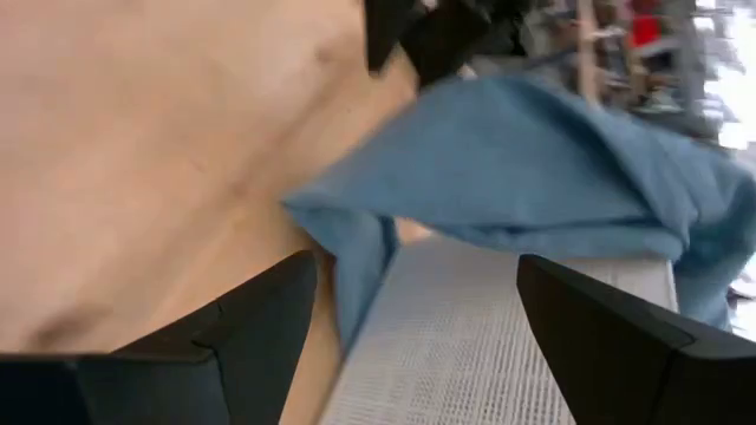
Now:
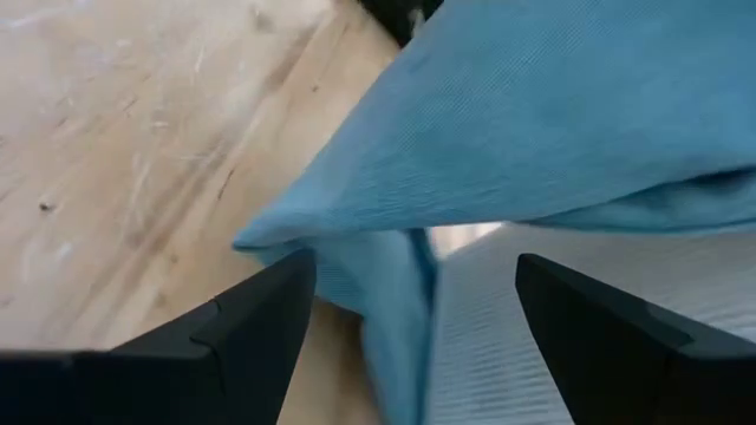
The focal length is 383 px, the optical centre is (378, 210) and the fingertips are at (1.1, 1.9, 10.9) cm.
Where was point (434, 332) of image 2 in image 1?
[382, 283]
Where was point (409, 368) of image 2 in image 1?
[360, 297]
